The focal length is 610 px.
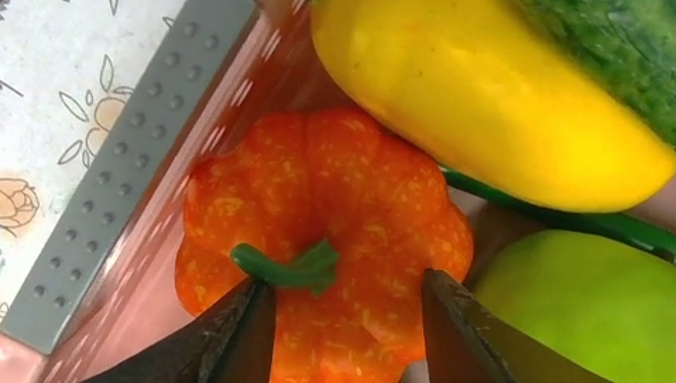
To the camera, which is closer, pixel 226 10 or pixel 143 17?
pixel 226 10

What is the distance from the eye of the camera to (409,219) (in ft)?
0.501

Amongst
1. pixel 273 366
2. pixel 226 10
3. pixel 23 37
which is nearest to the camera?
pixel 226 10

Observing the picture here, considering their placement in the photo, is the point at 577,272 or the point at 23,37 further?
the point at 23,37

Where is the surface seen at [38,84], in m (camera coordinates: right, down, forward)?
(-0.091, -0.033, 0.188)

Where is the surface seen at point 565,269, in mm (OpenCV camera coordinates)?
(61, 21, 162)

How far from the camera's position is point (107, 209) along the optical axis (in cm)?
11.5

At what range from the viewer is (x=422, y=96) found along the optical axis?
0.141 m

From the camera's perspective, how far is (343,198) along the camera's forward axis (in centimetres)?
15.3

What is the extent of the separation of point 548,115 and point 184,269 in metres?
0.093

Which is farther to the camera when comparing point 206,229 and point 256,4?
point 206,229

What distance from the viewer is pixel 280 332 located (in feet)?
0.482

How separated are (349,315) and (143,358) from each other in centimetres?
6.6

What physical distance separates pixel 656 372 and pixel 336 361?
3.09 inches

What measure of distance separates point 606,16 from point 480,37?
1.05 inches

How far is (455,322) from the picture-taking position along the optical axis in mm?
103

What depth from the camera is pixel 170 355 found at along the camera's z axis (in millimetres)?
91

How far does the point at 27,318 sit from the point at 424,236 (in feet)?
0.294

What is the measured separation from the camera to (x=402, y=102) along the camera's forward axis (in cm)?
14.3

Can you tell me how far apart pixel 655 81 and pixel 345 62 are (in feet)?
0.220

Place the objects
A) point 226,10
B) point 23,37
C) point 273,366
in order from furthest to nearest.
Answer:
point 23,37 > point 273,366 > point 226,10

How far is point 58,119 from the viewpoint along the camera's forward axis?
0.191m

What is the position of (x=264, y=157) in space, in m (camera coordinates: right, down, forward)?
(-0.018, -0.008, 0.152)
